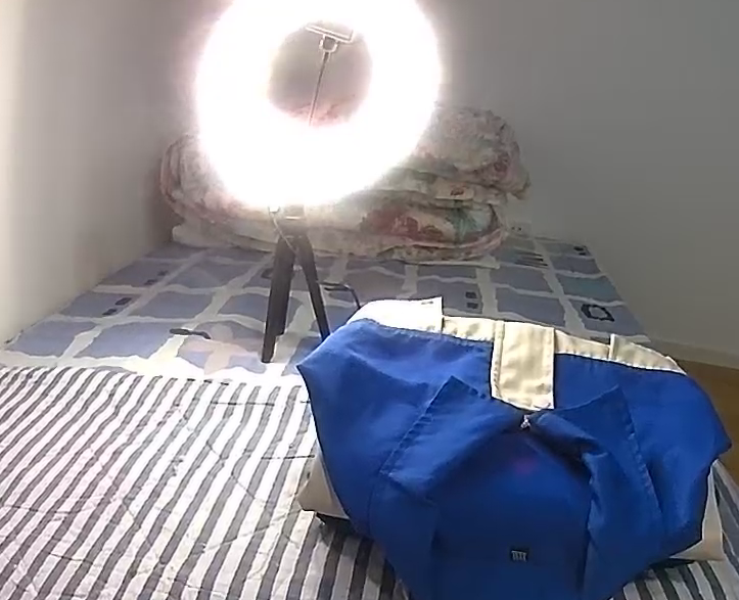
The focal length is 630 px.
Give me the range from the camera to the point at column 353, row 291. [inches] 41.6 inches from the camera.
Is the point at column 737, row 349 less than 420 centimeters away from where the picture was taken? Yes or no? Yes.
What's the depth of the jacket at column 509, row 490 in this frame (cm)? It's about 38.8 centimeters away.
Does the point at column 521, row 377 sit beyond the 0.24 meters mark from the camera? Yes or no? Yes.
